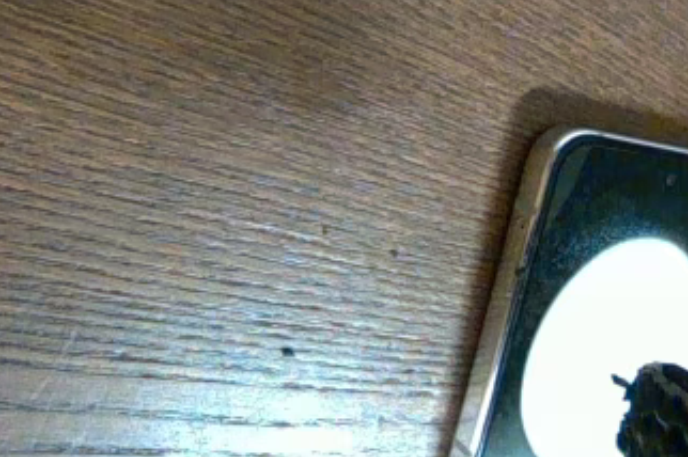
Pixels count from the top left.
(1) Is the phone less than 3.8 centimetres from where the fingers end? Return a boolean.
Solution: False
